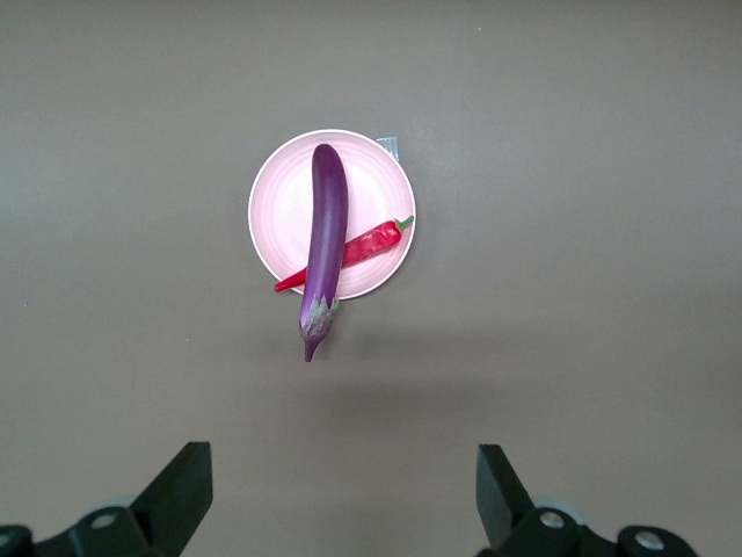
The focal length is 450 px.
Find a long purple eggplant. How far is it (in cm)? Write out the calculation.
Location: (328, 174)
Opposite edges: (317, 346), (333, 149)
Span in pixels = sqrt((333 - 317)^2 + (346 - 149)^2) = 198 px
Real span: about 22.5 cm
Distance from the camera = focal length * real span / span in pixels = 450 * 22.5 / 198 = 51.1 cm
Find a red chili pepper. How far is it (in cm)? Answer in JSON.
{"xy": [383, 237], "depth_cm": 51.0}
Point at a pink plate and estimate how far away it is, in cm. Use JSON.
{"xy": [379, 190], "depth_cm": 53.4}
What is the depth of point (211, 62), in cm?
53.5
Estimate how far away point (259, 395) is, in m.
0.576
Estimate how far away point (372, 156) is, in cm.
52.7
